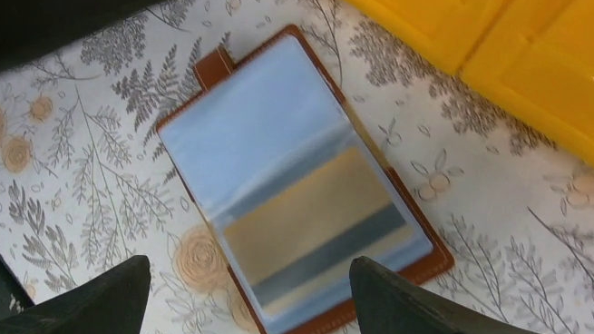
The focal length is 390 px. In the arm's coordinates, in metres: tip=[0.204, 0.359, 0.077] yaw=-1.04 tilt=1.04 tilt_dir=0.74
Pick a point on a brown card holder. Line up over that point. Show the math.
Brown card holder: pixel (214, 68)
Spot straight below the gripper: (288, 266)
Error right in the picture: about -0.039 m
Error up in the picture: about 0.112 m
Picture right, in the arm's axes = (cos(yaw), sin(yaw)) = (cos(-1.04), sin(-1.04)) = (0.506, -0.862)
Picture up, in the arm's axes = (-sin(yaw), cos(yaw)) = (0.862, 0.506)
Move = error right * picture right + error up * picture up = -0.039 * (0.506, -0.862) + 0.112 * (0.862, 0.506) = (0.077, 0.090) m
Goal = tip + move = (0.204, 0.359) + (0.077, 0.090) = (0.281, 0.449) m
Length of the move = sqrt(0.077^2 + 0.090^2) = 0.118 m
Already lined up (within 0.02 m)? 0.118 >= 0.02, so no
